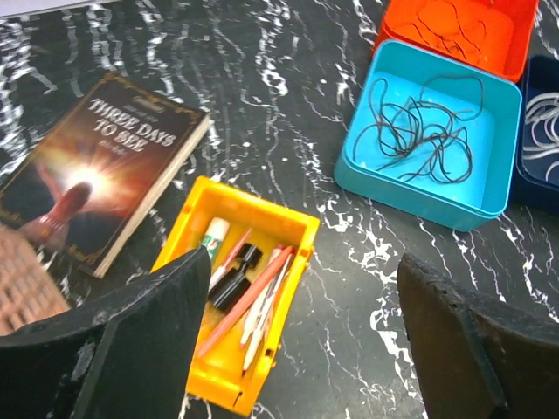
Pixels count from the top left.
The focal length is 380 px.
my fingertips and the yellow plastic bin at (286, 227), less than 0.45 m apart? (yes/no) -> yes
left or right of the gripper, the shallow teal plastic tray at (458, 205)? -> right
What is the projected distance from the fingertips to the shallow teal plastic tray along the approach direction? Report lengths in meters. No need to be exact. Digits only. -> 0.18
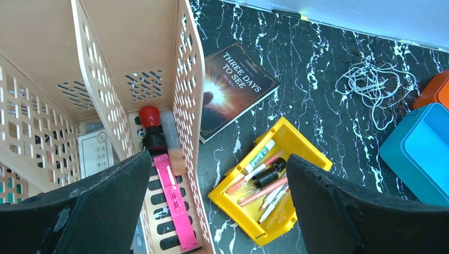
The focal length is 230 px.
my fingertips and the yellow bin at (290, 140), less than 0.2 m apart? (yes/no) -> no
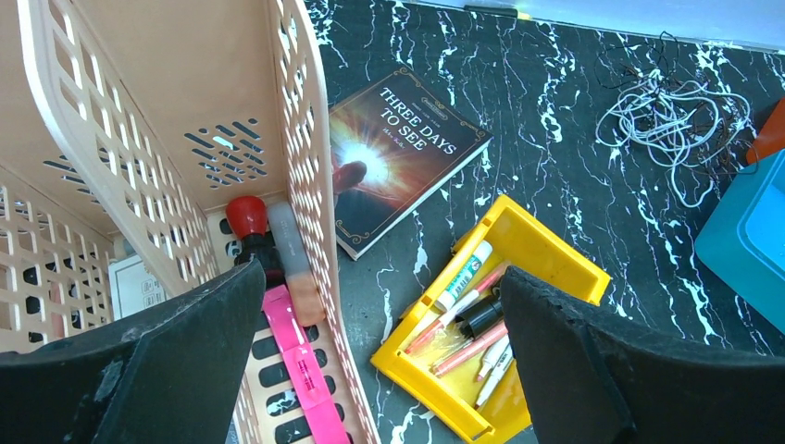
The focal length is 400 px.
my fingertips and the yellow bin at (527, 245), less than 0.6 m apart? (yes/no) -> yes
